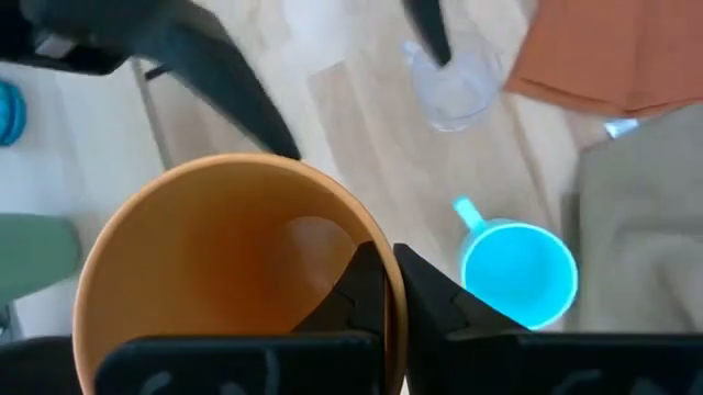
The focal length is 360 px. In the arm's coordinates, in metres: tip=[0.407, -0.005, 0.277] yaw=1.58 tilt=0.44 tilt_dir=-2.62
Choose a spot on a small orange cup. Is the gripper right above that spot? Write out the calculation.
Small orange cup: pixel (232, 275)
Where the gripper would land: (424, 227)
Offset right in the picture ≈ -0.063 m
Offset up in the picture ≈ -0.009 m
Picture right, in the arm's axes = (cos(yaw), sin(yaw)) = (cos(1.58), sin(1.58)) = (-0.009, 1.000)
Picture up, in the arm's axes = (-sin(yaw), cos(yaw)) = (-1.000, -0.009)
Move = offset right × picture right + offset up × picture up = -0.063 × (-0.009, 1.000) + (-0.009) × (-1.000, -0.009) = (0.010, -0.063) m
Target = tip + move = (0.407, -0.005) + (0.010, -0.063) = (0.417, -0.068) m
Distance to move = √(0.010² + (-0.063)²) = 0.064 m
Lined up (within 0.02 m)? 0.064 ≥ 0.02, so no
